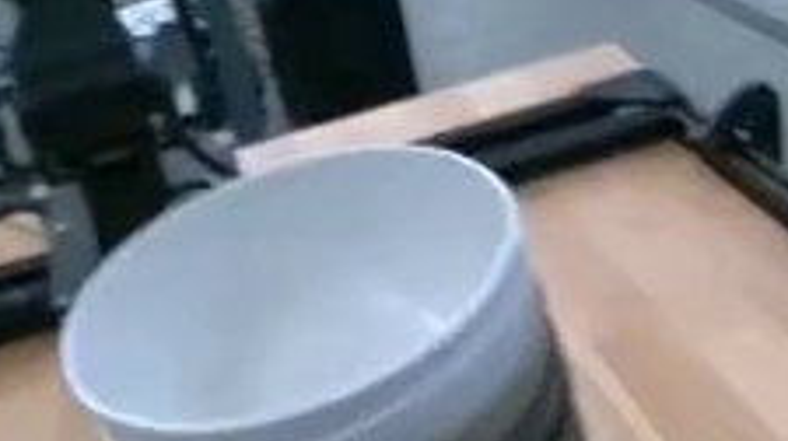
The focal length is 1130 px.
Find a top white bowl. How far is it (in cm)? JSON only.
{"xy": [260, 320], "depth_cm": 41.3}
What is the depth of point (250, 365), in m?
0.410
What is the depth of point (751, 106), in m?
0.742
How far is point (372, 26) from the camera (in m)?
2.415
